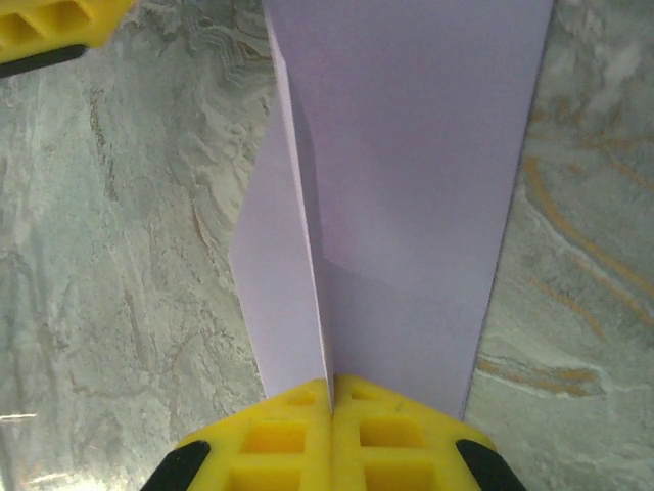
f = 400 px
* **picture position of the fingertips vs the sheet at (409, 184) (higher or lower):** lower
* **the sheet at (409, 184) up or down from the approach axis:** up
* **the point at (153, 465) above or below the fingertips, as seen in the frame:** below
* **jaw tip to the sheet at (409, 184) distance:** 6.1 centimetres
